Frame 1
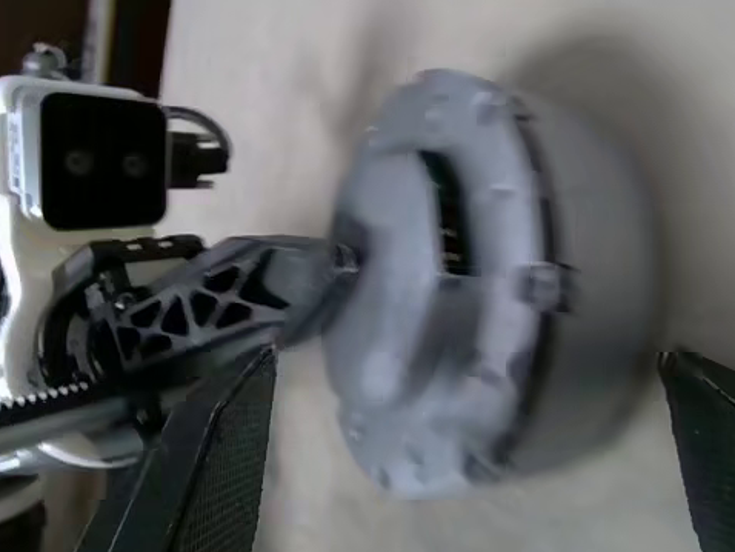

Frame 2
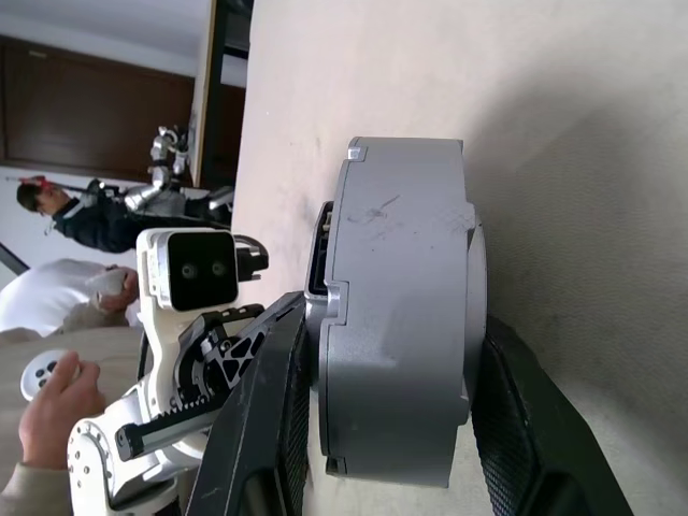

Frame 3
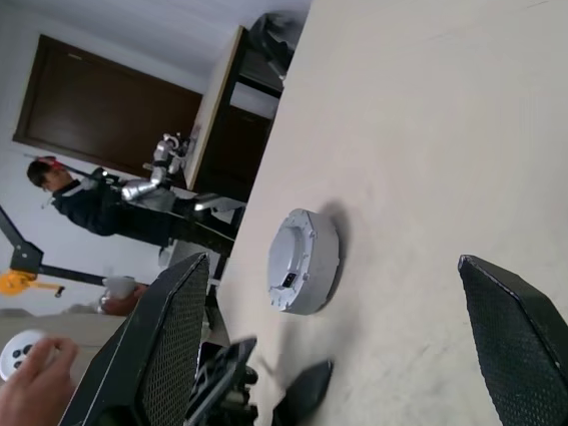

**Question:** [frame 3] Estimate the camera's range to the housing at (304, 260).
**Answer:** approx. 325 millimetres

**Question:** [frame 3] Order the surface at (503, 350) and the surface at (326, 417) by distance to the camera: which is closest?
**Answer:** the surface at (503, 350)

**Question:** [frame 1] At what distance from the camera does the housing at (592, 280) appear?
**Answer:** approx. 95 millimetres

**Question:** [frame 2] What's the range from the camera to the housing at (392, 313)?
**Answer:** approx. 75 millimetres

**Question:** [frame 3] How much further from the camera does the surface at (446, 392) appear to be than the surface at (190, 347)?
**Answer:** approx. 105 millimetres

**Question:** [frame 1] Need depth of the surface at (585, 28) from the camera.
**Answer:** approx. 128 millimetres

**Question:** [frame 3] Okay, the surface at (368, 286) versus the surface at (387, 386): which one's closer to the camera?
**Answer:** the surface at (387, 386)

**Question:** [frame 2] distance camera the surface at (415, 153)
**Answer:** approx. 96 millimetres

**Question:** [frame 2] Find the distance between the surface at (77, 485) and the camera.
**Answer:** approx. 261 millimetres

